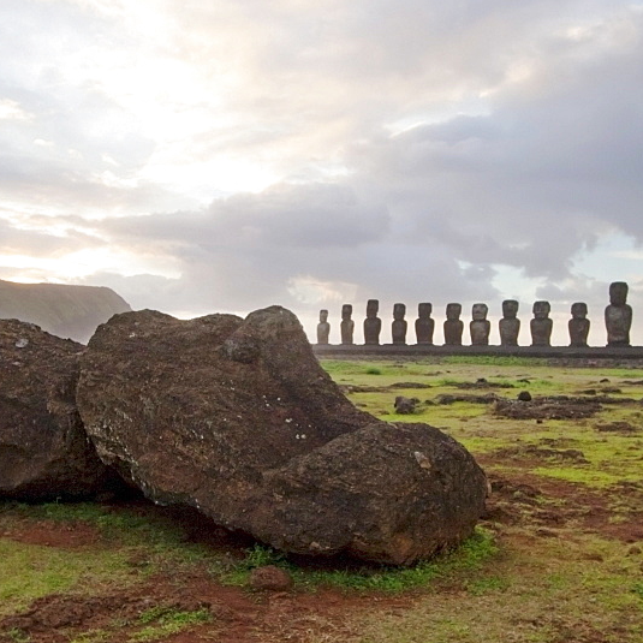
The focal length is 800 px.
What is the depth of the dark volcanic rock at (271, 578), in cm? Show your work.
Endpoints: (248, 579), (293, 580)
Real size ≈ 24.4 cm
Size in pixels = √((293 - 248)² + (580 - 579)²) = 45 px
Distance from the camera = focal length · real size / size in pixels = 800 · 24.4 / 45 = 433.8 cm
